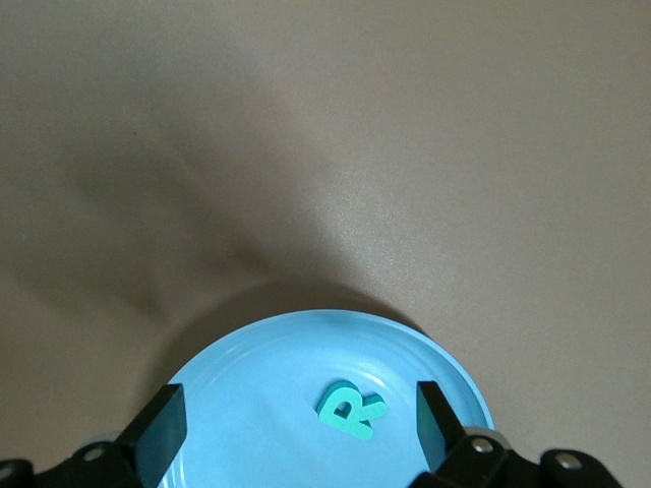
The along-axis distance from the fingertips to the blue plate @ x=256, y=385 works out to 5.0cm.
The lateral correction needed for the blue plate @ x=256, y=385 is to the left.
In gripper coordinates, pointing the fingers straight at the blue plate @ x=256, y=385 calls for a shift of 2.8cm left and 2.3cm down.
